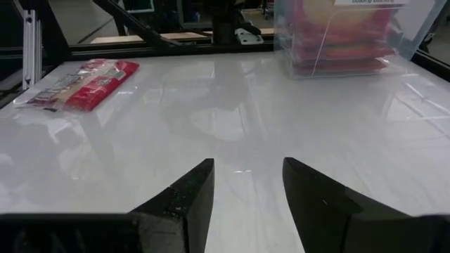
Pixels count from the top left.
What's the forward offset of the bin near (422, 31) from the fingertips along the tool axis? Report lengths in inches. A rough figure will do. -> 11in
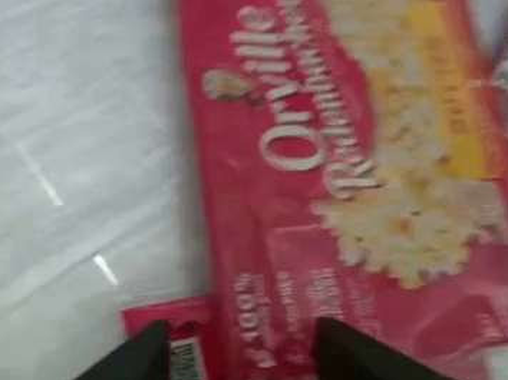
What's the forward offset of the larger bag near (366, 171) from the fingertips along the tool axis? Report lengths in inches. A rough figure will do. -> 2in
